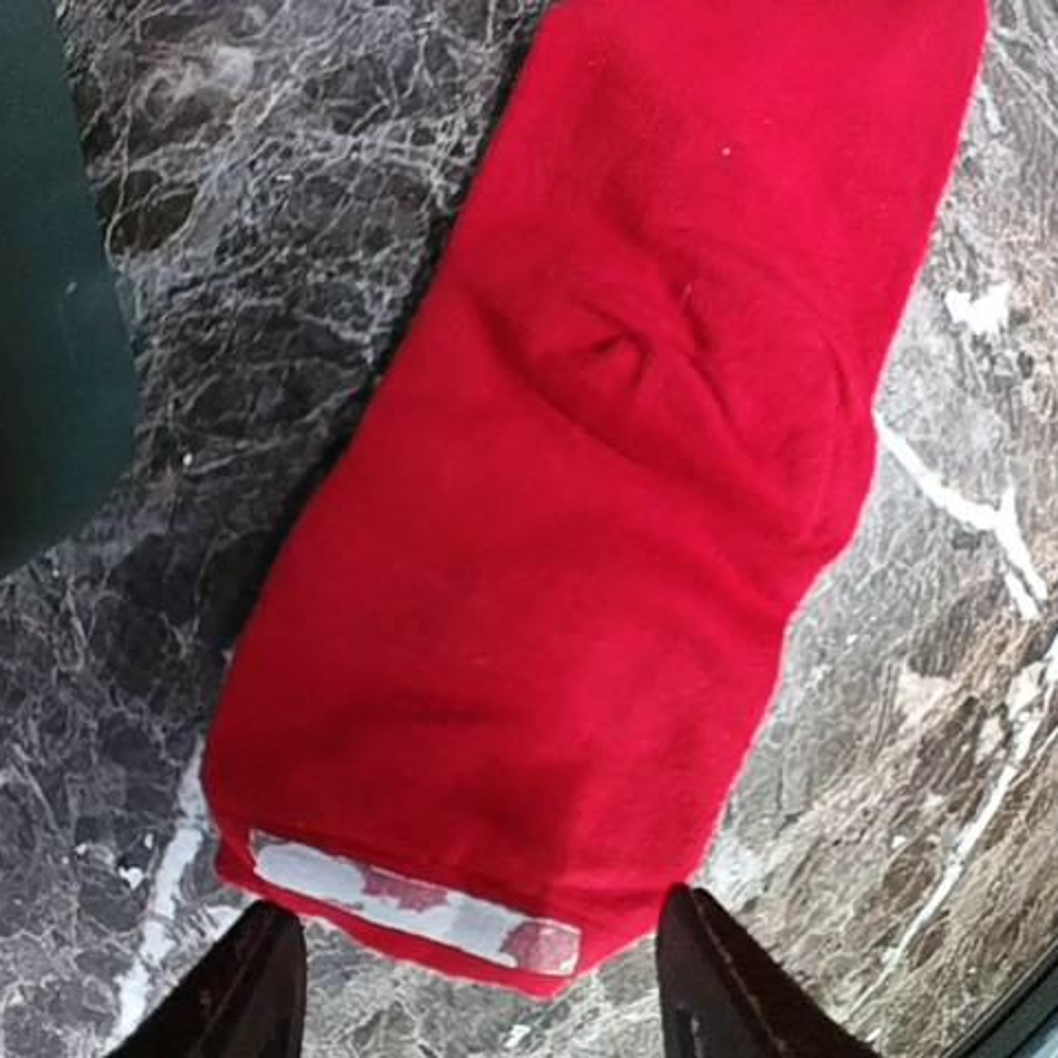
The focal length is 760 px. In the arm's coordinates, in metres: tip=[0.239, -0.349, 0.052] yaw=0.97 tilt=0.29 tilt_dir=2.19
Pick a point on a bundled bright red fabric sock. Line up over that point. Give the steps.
Bundled bright red fabric sock: pixel (505, 671)
Spot straight below the gripper: (463, 837)
Error right in the picture ≈ 0.008 m
Error up in the picture ≈ 0.027 m
Picture right, in the arm's axes = (cos(yaw), sin(yaw)) = (cos(0.97), sin(0.97)) = (0.565, 0.825)
Picture up, in the arm's axes = (-sin(yaw), cos(yaw)) = (-0.825, 0.565)
Move = error right * picture right + error up * picture up = 0.008 * (0.565, 0.825) + 0.027 * (-0.825, 0.565) = (-0.018, 0.022) m
New position = tip + move = (0.239, -0.349) + (-0.018, 0.022) = (0.221, -0.327) m
Distance to move = sqrt((-0.018)^2 + 0.022^2) = 0.028 m
Already lined up (within 0.02 m)? 0.028 >= 0.02, so no
